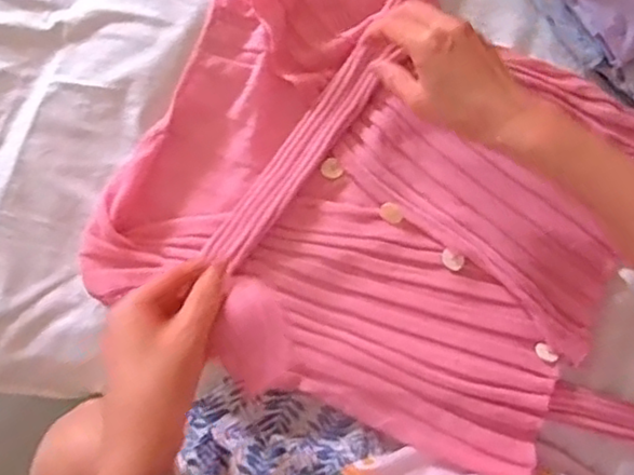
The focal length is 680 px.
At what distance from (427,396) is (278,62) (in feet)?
1.026

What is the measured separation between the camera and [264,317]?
17.98 inches

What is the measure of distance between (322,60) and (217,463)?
1.138 feet

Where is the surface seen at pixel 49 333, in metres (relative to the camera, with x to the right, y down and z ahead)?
(-0.219, 0.077, 0.582)

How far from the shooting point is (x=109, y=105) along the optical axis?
1.982 ft

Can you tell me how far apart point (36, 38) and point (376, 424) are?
0.445 meters

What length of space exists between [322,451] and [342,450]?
1.6 centimetres

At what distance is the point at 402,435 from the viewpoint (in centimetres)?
55.3

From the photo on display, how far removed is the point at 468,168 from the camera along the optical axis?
23.54 inches

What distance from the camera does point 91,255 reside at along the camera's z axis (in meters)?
0.571

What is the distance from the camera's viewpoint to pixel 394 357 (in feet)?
1.878

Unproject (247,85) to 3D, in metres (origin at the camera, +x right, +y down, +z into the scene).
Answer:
(-0.059, -0.134, 0.593)

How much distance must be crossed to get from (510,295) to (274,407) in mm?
218

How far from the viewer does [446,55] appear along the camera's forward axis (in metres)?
0.458

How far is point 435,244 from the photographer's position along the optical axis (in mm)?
589

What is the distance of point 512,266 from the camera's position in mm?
580

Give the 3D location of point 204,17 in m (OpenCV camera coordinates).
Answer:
(-0.097, -0.193, 0.587)

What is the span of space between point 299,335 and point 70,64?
312 mm
